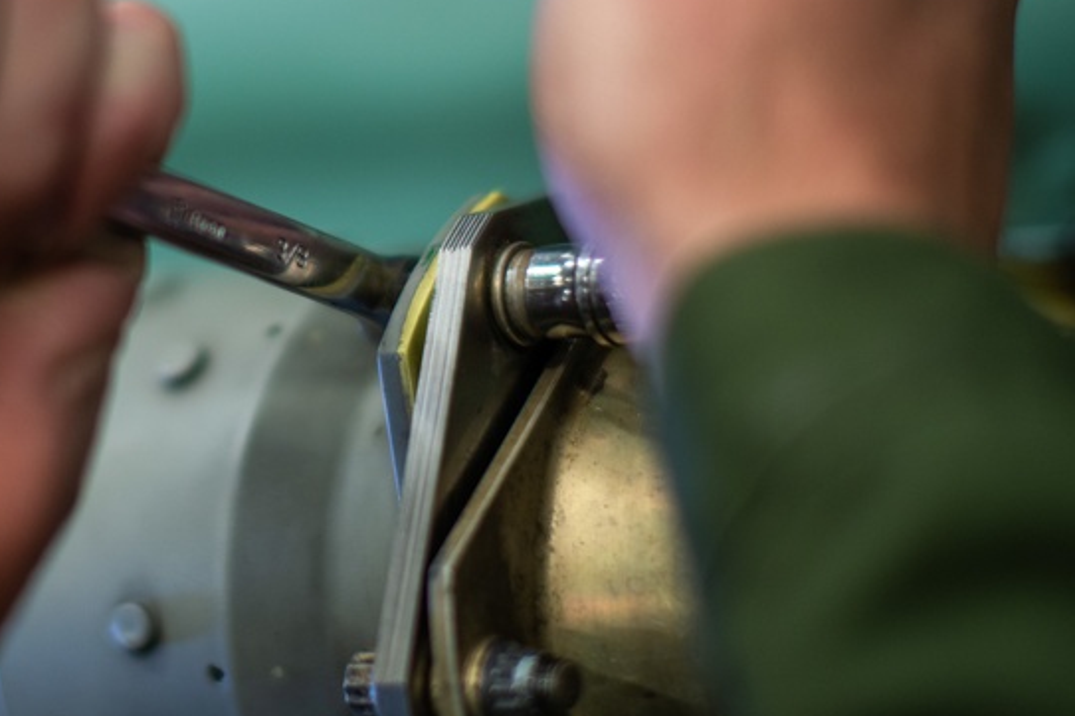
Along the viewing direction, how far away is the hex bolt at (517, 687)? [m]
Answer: The camera is 0.401m from the hex bolt at (517, 687).
